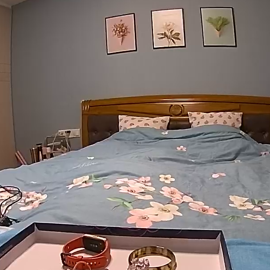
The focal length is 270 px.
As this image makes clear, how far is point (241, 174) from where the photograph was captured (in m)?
1.177

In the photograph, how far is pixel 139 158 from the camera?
4.467ft

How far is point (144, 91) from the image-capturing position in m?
2.514

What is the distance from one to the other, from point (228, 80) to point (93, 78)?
49.31 inches

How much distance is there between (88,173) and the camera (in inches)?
42.81

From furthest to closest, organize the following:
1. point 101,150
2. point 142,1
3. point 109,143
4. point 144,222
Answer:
point 142,1 > point 109,143 > point 101,150 > point 144,222

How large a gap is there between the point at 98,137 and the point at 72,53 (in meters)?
0.944

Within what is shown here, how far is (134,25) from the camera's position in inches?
98.10

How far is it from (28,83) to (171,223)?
273.0cm

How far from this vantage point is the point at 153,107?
2.406 meters

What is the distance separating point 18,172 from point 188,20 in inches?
76.21

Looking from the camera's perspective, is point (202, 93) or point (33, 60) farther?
point (33, 60)

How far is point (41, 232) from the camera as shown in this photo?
406 mm

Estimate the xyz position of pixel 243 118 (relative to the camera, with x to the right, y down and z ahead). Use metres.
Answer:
(0.878, -0.163, 2.124)

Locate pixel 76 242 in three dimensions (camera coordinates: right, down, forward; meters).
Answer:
(-0.086, 0.153, 0.366)

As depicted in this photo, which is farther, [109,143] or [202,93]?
[202,93]

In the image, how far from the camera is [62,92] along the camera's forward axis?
2.758 meters
